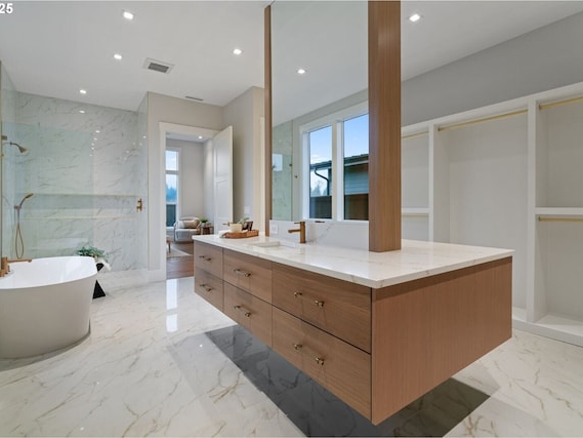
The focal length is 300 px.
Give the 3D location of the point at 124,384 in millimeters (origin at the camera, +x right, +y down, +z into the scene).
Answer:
(-1071, 1060, 1932)

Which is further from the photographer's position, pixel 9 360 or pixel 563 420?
pixel 9 360

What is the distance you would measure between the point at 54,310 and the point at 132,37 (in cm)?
268

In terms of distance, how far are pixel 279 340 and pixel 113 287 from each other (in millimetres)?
3725

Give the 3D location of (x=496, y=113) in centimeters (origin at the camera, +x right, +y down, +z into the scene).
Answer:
(195, -100, 283)

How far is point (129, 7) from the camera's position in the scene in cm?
264

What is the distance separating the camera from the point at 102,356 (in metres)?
2.30

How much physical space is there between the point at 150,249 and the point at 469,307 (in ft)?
14.2

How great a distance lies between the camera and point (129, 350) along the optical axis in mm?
2391

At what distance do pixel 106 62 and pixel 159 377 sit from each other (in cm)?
358

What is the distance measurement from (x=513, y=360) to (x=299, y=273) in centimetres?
195

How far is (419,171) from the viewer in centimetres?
370

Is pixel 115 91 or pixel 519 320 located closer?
pixel 519 320

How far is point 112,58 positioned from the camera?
351 centimetres

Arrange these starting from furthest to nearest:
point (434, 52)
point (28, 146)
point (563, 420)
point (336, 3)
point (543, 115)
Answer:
point (28, 146) > point (434, 52) > point (543, 115) > point (336, 3) > point (563, 420)

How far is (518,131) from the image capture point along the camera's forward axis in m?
2.90

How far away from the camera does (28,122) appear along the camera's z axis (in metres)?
4.57

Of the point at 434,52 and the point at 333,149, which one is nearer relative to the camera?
the point at 333,149

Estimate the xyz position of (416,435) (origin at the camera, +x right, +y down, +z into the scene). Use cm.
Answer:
(61, 106, 145)

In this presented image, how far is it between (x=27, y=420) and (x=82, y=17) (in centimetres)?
318

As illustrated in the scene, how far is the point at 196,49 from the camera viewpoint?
3309 millimetres

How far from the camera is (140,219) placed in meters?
5.09

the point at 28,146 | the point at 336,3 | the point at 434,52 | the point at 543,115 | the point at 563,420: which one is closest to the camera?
the point at 563,420
